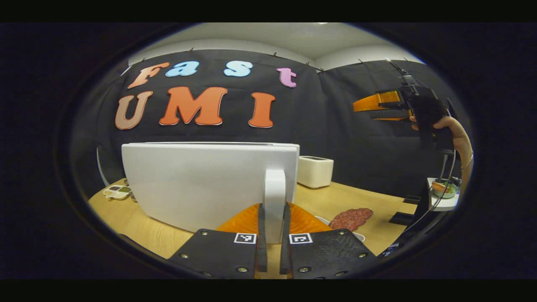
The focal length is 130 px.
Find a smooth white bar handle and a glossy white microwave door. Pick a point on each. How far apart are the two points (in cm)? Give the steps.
Smooth white bar handle: pixel (275, 201), depth ≈ 12.1 cm
Glossy white microwave door: pixel (209, 180), depth ≈ 14.0 cm
Offset across the image ≈ 7.5 cm
Depth offset = 14.0 - 12.1 = 1.9 cm
Total distance = √(offset across the image² + depth offset²) = √(7.5² + 1.9²) = 7.7 cm
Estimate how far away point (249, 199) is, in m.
0.144
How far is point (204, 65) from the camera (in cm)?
61.8
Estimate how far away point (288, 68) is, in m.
0.795
